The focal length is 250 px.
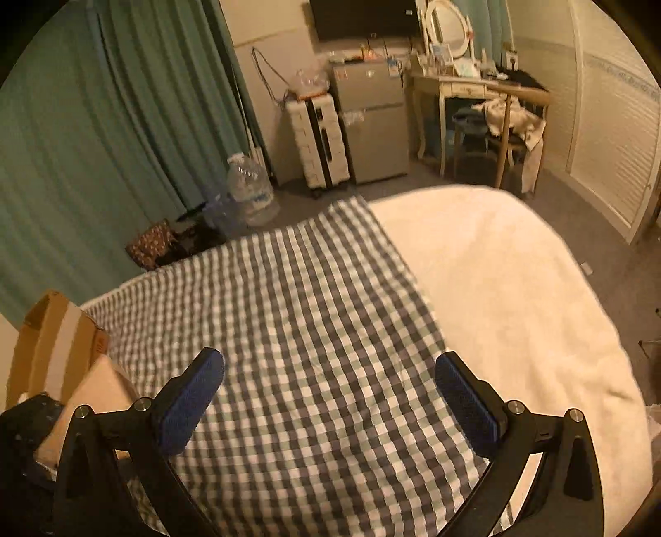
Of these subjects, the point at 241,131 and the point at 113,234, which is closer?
the point at 113,234

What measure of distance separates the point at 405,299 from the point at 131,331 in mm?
411

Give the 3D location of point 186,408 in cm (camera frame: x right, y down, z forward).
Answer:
(-5.0, 4.6, 6.9)

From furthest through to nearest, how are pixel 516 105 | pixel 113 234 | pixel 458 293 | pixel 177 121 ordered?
pixel 177 121, pixel 113 234, pixel 516 105, pixel 458 293

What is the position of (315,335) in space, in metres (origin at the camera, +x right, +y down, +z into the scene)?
(-0.017, 0.061, 0.262)

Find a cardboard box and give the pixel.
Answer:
[53, 343]

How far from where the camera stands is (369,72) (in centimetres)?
104.5

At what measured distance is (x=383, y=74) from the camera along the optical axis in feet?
3.474

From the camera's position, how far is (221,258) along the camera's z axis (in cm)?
36.5

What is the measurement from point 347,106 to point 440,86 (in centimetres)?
57.3

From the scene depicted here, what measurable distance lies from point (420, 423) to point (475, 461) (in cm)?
6.4

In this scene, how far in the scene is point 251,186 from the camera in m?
1.292

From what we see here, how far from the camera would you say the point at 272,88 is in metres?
1.317

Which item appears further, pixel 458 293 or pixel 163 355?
pixel 163 355

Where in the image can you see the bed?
[516,289]

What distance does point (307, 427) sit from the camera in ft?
0.674

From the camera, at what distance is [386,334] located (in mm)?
243

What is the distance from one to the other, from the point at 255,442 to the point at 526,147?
1.530 metres

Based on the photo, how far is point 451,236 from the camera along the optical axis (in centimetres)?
31.1
